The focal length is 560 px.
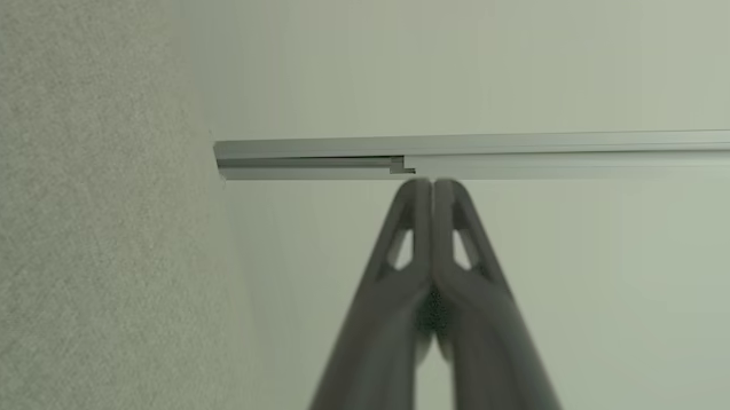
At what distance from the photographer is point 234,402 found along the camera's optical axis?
16.00 inches

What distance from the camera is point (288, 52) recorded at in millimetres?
667

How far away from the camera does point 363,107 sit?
69.3 cm

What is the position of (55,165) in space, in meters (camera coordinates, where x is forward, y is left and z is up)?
(0.230, 0.118, 0.016)

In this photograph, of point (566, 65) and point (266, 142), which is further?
point (266, 142)

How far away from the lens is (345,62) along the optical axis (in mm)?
665

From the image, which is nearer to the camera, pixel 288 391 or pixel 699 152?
pixel 699 152

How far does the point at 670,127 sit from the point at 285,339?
62.5cm

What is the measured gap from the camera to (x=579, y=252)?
0.756m

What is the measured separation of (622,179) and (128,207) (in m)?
0.611

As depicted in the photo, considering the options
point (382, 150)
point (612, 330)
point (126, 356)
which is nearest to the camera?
point (126, 356)

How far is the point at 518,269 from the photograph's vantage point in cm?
77.5

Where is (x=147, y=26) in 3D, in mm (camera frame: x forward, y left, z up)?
(298, 111, 93)

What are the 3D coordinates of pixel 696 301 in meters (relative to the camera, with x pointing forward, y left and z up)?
(0.759, -0.476, -0.142)

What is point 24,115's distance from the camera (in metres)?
0.215

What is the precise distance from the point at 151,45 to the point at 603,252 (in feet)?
2.124

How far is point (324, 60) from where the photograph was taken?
667 millimetres

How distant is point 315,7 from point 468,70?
0.627 ft

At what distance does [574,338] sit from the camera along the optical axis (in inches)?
32.46

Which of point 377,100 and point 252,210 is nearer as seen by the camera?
point 377,100

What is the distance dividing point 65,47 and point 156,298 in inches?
5.14

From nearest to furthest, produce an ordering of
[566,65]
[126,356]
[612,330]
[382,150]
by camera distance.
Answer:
[126,356], [566,65], [382,150], [612,330]

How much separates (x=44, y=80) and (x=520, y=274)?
0.666 metres
